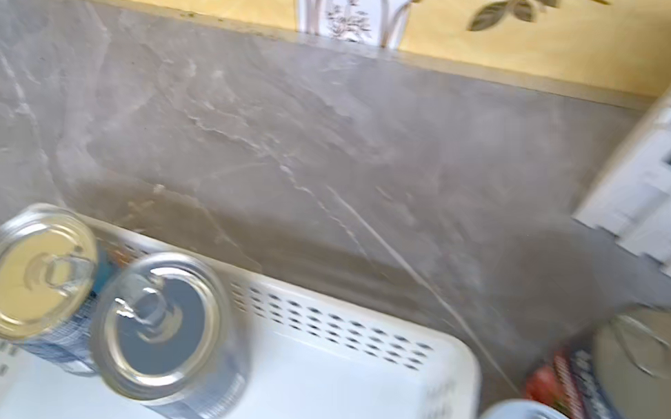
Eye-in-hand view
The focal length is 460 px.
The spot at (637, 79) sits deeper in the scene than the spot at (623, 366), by 0.25 metres.
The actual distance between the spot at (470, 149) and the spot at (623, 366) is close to 0.24 metres.
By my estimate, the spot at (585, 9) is 0.49 metres from the camera.
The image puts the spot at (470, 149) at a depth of 0.48 metres.
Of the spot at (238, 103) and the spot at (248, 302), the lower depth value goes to the spot at (248, 302).
